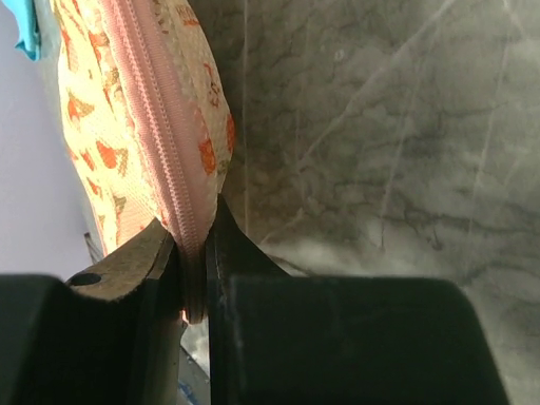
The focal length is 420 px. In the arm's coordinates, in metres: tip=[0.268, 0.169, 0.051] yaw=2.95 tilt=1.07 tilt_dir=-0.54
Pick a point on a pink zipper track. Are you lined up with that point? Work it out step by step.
Pink zipper track: pixel (160, 114)
Where the gripper would land if lowered straight down: (287, 168)
Error right in the image ≈ 0.020 m (measured parallel to the ground, though from here the point appears left of the landing spot)
Error up in the image ≈ 0.049 m
Image right, in the arm's axes = (cos(yaw), sin(yaw)) = (cos(2.95), sin(2.95)) = (-0.982, 0.190)
Image up, in the arm's axes = (-sin(yaw), cos(yaw)) = (-0.190, -0.982)
Move = error right × image right + error up × image up = 0.020 × (-0.982, 0.190) + 0.049 × (-0.190, -0.982) = (-0.029, -0.044) m
New position = tip + move = (0.268, 0.169) + (-0.029, -0.044) = (0.239, 0.125) m
Length of the move = √((-0.029)² + (-0.044)²) = 0.053 m
Lined up (within 0.02 m)? 0.053 ≥ 0.02, so no
